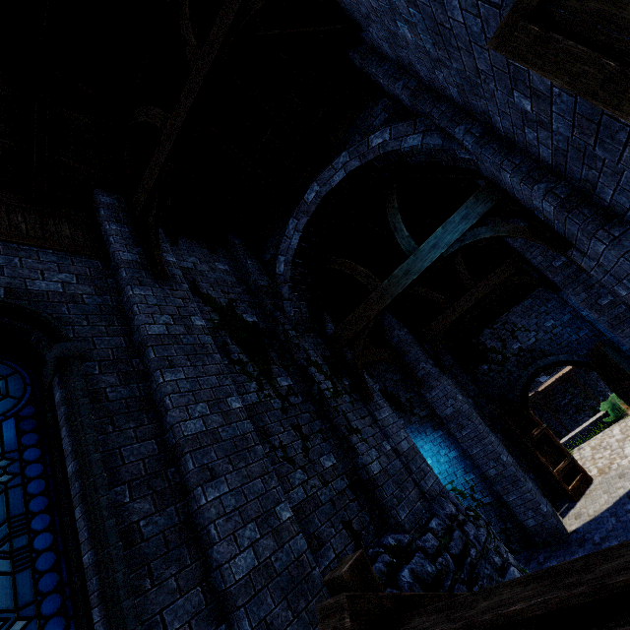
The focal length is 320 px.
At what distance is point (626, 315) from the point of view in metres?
8.09

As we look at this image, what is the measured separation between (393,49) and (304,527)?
7.02 metres

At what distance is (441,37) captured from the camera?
8.72 feet

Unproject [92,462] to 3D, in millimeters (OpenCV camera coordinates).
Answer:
(-2046, 1350, 2891)

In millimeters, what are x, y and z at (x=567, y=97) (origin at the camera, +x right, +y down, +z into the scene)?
(1623, -1396, 2025)

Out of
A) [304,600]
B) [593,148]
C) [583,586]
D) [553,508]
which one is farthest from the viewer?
[553,508]

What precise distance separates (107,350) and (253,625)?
3.34 metres

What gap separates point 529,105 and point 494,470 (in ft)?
34.0

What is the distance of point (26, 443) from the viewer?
3.24 meters

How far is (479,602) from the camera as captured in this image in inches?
89.0

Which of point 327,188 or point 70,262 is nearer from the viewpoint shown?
point 70,262

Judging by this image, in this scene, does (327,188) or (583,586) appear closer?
(583,586)

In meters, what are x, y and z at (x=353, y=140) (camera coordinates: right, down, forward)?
(0.79, -3.53, 6.36)

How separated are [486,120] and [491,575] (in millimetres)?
6684

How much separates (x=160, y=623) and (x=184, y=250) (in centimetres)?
579

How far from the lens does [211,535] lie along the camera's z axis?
314 cm

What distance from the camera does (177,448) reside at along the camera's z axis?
357 centimetres

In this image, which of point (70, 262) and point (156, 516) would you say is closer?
point (156, 516)

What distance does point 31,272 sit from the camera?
4.06m

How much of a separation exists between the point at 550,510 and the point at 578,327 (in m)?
6.15

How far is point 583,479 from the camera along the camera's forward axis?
10.5 meters

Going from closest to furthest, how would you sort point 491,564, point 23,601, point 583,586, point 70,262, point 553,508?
1. point 583,586
2. point 23,601
3. point 70,262
4. point 491,564
5. point 553,508

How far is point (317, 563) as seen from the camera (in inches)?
153
